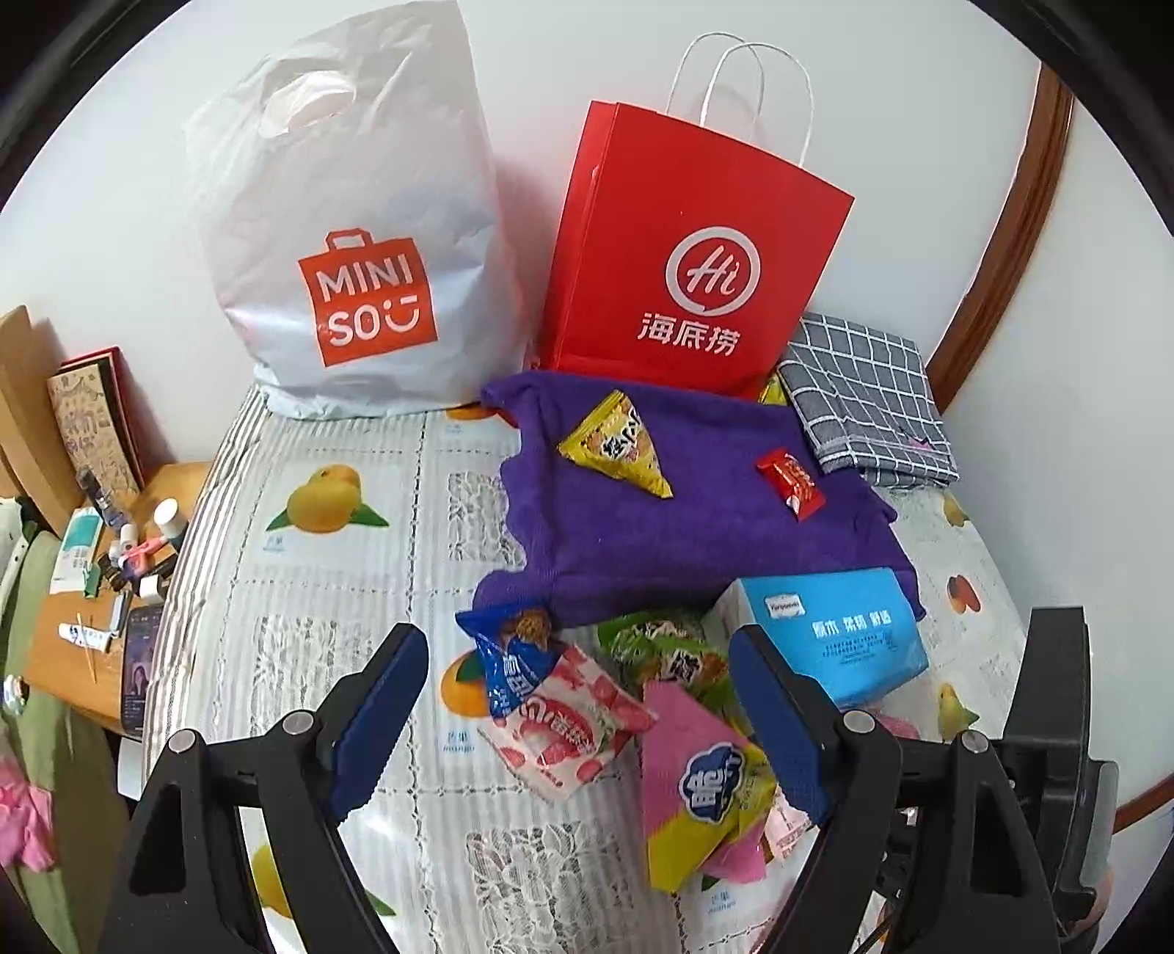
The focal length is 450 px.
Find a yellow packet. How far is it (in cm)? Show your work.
Location: (619, 448)
Edges: (585, 417), (668, 497)
Apparent size = sqrt((668 - 585)**2 + (497 - 417)**2) = 115 px
Physical size ~ 8.9 cm
Distance = focal length * physical size / apparent size = 450 * 8.9 / 115 = 34.8 cm
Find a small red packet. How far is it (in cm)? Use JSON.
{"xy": [793, 486], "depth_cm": 37.5}
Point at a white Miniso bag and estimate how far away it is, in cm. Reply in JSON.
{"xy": [352, 241], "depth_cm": 22.4}
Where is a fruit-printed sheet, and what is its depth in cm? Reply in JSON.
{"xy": [307, 588], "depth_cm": 24.1}
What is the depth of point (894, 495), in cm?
45.6
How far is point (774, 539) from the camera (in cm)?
35.2
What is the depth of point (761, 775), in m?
0.18
